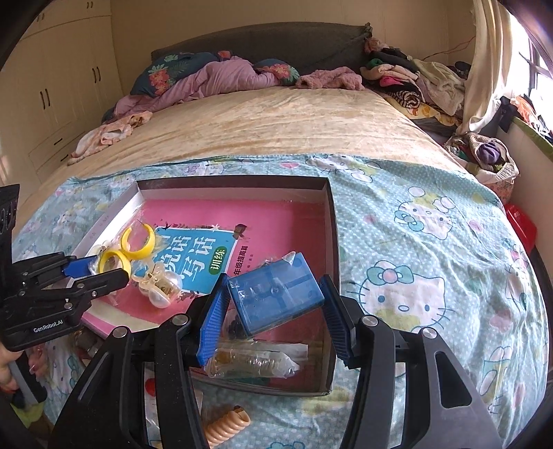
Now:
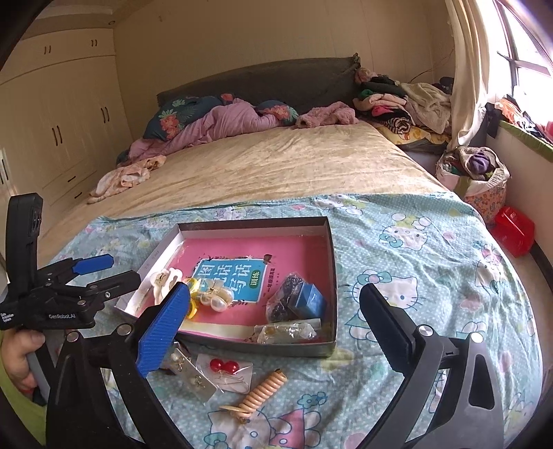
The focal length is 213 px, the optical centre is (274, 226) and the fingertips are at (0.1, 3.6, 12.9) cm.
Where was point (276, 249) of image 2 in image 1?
[253, 218]
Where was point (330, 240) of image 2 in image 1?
[331, 210]
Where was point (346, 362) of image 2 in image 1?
[340, 404]
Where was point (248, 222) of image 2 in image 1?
[222, 180]
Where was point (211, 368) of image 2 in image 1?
[146, 390]
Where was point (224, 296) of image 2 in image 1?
[167, 287]
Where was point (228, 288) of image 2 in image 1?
[177, 272]
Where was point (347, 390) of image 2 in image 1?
[336, 445]
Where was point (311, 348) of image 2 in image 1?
[289, 395]
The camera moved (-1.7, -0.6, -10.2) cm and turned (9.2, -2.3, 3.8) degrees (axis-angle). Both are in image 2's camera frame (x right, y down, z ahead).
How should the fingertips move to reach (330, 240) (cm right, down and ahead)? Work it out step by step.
Same point in image 1: (331, 210)
Lens distortion: small
With the camera's turn undone = (331, 210) rotated by (-9.2, 2.3, -3.8) degrees = (340, 240)
Shift in x = 340 - 330 = 10 px
Pixels from centre = 340 - 274 = 66 px
Depth = (focal length * move right - pixels from centre * move ahead) / shift = (213 * (-1.7) - 66 * (-10.2)) / 10 = (-362.1 - (-673.2)) / 10 = 311.1 / 10 = 31.1 cm
Right of the camera = (x - centre x) * depth / focal length = (330 - 274) * 31.1 / 213 = 8.2 cm
Down from the camera = (y - centre y) * depth / focal length = (240 - 226) * 31.1 / 213 = 2.0 cm
Offset = (right, down, depth) - fingertips = (8.2, 2.0, 31.1) - (0.1, 3.6, 12.9) = (8.1, -1.6, 18.2) cm
Would the fingertips close on that exact spot? no
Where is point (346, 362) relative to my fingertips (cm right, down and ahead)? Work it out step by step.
Same point in image 1: (340, 404)
Lens distortion: too large to triangulate
Estimated depth ~ 18.7 cm
Right of the camera ~ 7.8 cm
Down from the camera ~ 14.7 cm
Offset = (right, down, depth) - fingertips = (7.8, 14.7, 18.7) - (0.1, 3.6, 12.9) = (7.7, 11.1, 5.8) cm
Would the fingertips close on that exact spot? no
